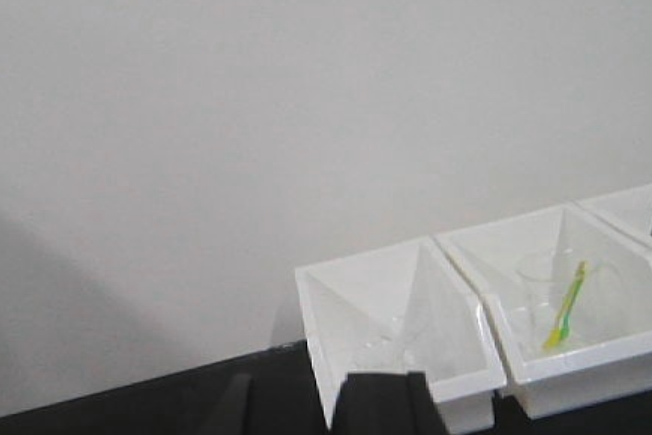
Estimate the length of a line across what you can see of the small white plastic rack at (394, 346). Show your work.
Physical size ≈ 15.1 cm
Edges: (314, 367), (487, 324)
Size in the image = √((487 − 314)² + (367 − 324)²) = 178 px
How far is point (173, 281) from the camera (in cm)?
85.4
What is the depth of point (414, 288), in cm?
80.7
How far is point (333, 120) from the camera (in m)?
0.811
